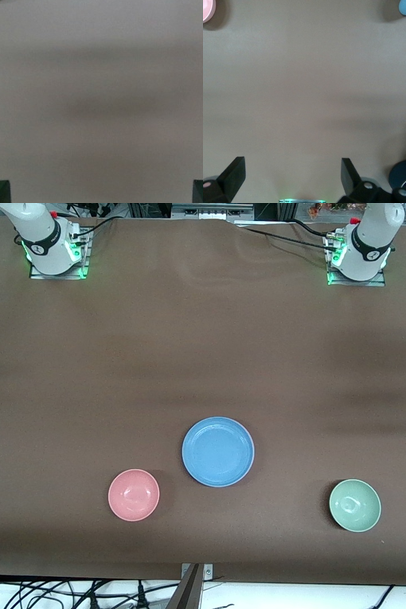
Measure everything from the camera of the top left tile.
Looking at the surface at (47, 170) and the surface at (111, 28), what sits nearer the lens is the surface at (111, 28).
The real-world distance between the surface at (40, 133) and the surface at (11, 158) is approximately 8 cm.
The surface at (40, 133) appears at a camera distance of 58 cm.
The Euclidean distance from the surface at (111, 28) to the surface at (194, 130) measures 24 cm.
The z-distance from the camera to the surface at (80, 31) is 52 cm.
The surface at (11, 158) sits 60 cm from the camera.
